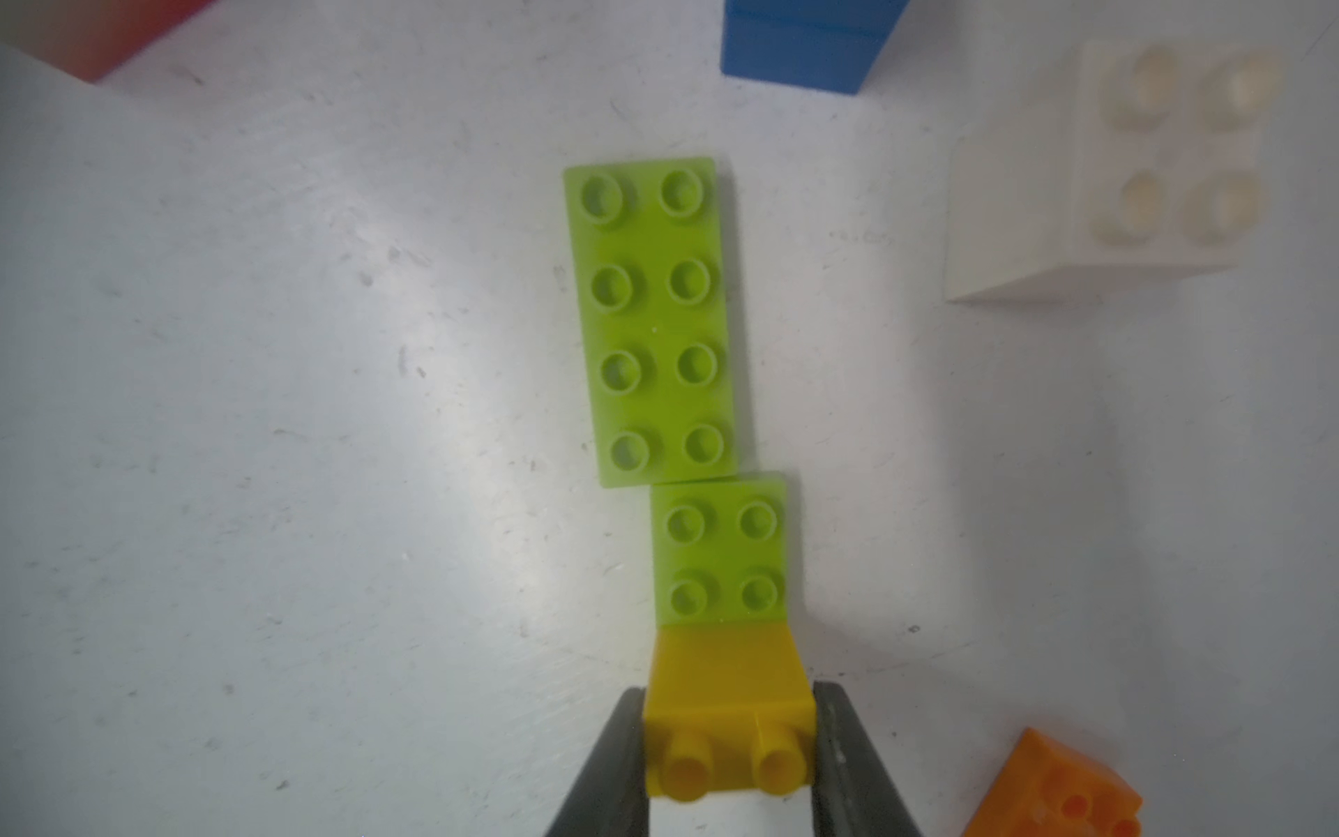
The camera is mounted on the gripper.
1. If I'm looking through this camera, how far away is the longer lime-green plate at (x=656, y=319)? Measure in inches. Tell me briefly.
The longer lime-green plate at (x=656, y=319) is at a depth of 3.8 in.
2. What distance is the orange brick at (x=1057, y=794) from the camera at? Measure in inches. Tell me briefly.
The camera sees the orange brick at (x=1057, y=794) at a depth of 4.7 in.
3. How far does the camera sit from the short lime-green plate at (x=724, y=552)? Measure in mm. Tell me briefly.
The short lime-green plate at (x=724, y=552) has a depth from the camera of 105 mm.
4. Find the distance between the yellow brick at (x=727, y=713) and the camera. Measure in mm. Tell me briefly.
The yellow brick at (x=727, y=713) appears at a camera distance of 83 mm.
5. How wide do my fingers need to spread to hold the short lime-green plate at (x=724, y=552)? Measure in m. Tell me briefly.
The real width of the short lime-green plate at (x=724, y=552) is roughly 0.030 m.
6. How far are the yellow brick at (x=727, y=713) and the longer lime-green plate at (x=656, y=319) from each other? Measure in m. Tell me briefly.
The yellow brick at (x=727, y=713) and the longer lime-green plate at (x=656, y=319) are 0.071 m apart.
